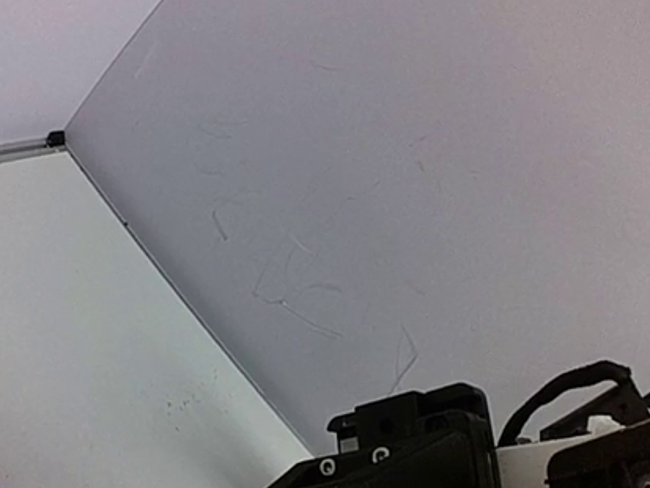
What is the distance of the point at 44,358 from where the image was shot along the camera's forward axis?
1.708 ft

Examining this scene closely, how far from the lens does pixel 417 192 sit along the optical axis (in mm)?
666

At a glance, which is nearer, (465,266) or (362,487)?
(362,487)

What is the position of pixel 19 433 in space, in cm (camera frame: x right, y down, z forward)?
(-29.6, 18.4, 44.1)

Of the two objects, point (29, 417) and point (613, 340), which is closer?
point (29, 417)

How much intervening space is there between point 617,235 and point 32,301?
70.7cm

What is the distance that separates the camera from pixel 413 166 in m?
0.661

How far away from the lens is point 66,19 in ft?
1.913

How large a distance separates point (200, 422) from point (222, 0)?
1.857ft

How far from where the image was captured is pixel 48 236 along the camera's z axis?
63.7 cm

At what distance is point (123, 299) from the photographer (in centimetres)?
67.7

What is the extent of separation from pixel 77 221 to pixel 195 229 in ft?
0.571

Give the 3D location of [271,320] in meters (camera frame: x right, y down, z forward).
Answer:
(-0.077, 0.110, 0.768)

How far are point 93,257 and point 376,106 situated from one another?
42.4 cm

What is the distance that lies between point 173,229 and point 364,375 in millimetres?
355

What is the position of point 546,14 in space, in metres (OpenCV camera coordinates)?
(0.268, -0.273, 0.567)

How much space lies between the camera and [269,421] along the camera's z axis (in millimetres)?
742

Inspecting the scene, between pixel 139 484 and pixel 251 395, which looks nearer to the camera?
pixel 139 484

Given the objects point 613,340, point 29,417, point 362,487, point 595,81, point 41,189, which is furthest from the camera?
point 41,189

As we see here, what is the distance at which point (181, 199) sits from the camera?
76.7 centimetres

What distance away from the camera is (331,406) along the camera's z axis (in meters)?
0.772

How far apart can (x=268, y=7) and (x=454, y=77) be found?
260 mm

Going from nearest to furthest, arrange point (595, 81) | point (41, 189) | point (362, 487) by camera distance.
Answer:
1. point (362, 487)
2. point (595, 81)
3. point (41, 189)
